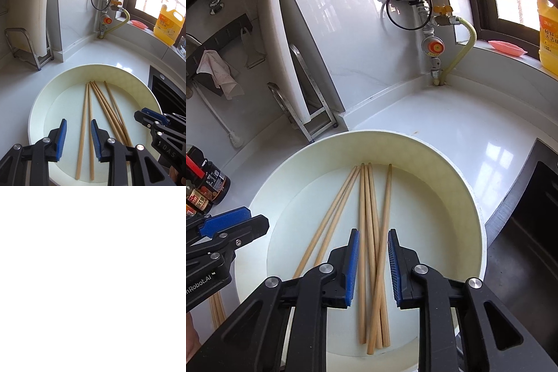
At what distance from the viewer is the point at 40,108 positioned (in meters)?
0.183

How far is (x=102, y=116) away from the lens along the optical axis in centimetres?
23.1

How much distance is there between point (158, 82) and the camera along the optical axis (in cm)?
41.4

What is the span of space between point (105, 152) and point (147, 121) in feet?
0.312

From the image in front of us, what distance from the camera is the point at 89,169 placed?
0.521ft

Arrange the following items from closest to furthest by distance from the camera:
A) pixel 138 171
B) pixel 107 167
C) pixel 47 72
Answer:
pixel 138 171
pixel 107 167
pixel 47 72

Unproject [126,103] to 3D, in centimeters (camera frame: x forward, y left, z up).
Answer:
(26.1, -9.3, -2.8)

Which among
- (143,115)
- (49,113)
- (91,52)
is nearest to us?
(143,115)

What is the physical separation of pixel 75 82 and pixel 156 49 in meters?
0.472

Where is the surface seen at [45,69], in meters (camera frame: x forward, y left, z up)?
(0.322, 0.169, 0.087)

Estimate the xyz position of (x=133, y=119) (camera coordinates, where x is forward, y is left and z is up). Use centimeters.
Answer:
(23.8, -11.0, -6.8)

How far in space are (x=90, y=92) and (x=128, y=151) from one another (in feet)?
0.645

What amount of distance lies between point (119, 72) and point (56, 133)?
0.223 meters

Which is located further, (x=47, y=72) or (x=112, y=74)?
(x=47, y=72)

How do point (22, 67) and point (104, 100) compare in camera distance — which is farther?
point (22, 67)

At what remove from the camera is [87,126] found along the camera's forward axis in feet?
0.693

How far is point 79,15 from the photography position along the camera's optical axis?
0.291m

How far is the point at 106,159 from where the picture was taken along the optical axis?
6.5cm

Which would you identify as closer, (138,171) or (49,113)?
(138,171)

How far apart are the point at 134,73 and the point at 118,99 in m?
0.181

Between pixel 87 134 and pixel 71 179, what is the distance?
10.7 cm

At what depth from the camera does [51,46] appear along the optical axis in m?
0.306

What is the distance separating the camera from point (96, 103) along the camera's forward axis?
0.247 meters
